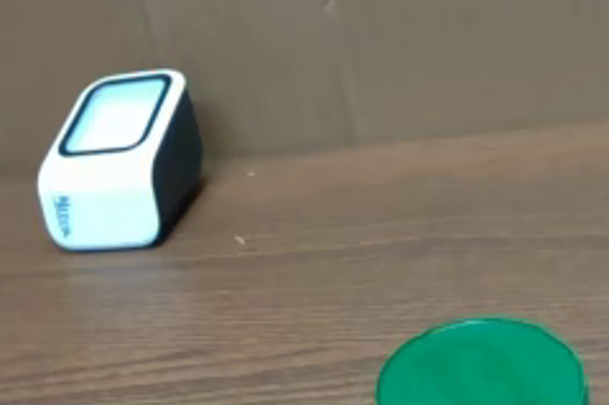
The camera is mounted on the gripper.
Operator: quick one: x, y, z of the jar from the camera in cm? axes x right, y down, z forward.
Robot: (4.6, 6.3, 25.4)
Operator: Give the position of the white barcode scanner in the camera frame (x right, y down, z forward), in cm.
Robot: (-14.1, -0.4, 55.4)
